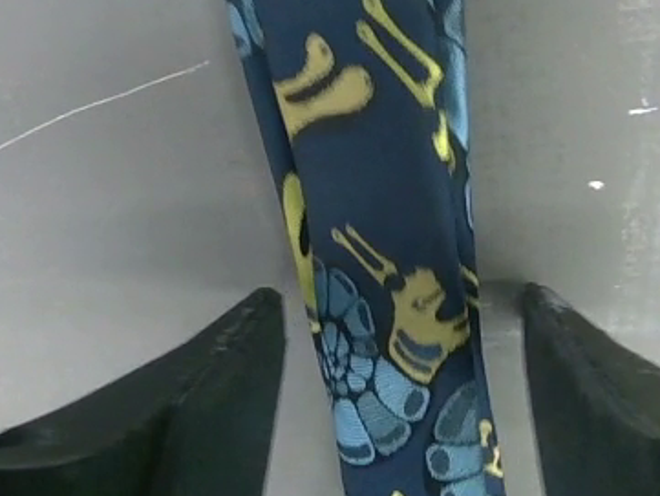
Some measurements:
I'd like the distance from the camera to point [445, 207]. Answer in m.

0.118 m

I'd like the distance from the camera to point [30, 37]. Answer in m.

0.139 m

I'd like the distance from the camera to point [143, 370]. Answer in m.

0.104 m

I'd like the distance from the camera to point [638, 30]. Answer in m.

0.118 m

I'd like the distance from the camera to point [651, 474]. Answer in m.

0.070 m

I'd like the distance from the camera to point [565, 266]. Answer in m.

0.143 m

